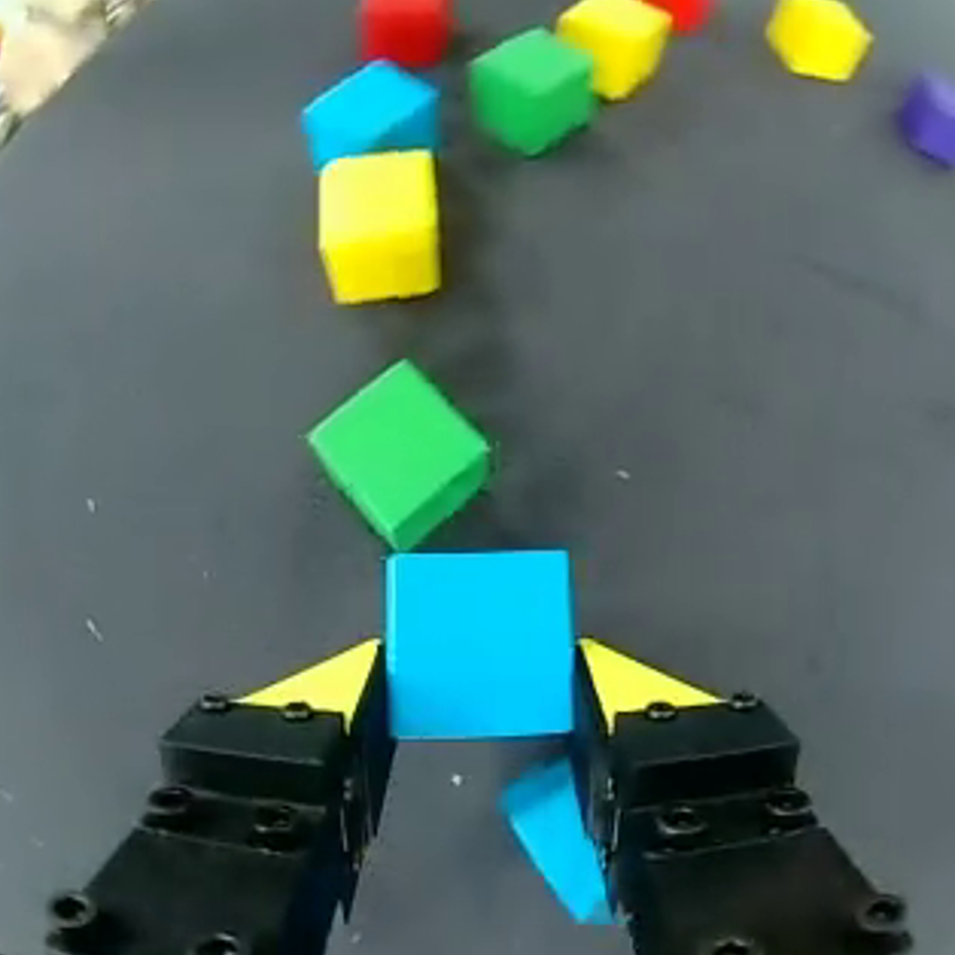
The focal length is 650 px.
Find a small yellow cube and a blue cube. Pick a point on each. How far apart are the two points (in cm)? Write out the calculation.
Small yellow cube: at (819, 34), depth ≈ 22.8 cm
Blue cube: at (479, 621), depth ≈ 10.5 cm
Offset in the image plane ≈ 25.5 cm
Depth offset = 22.8 - 10.5 = 12.3 cm
Total distance = sqrt(offset in the image plane^2 + depth offset^2) = sqrt(25.5^2 + 12.3^2) = 28.3 cm
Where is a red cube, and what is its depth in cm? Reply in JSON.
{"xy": [406, 4], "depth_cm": 20.6}
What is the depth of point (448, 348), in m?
0.184
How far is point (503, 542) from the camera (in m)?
0.164
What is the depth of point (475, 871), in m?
0.132
